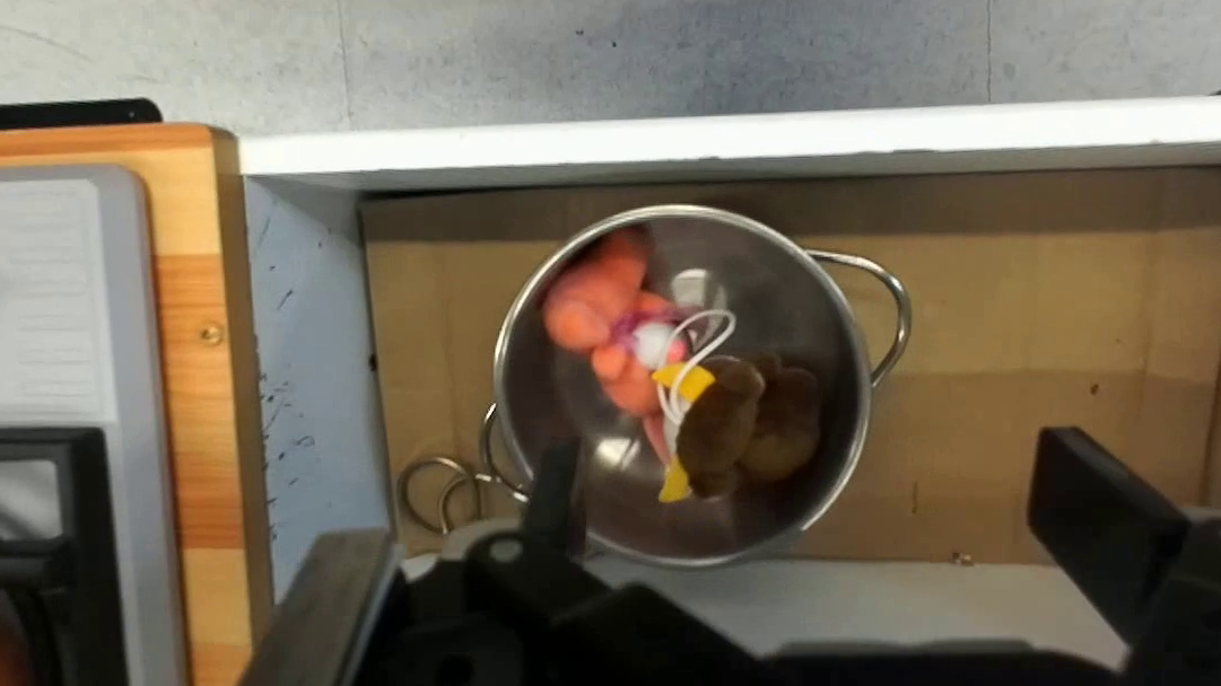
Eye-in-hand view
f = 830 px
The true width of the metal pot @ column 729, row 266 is 4.8 inches.
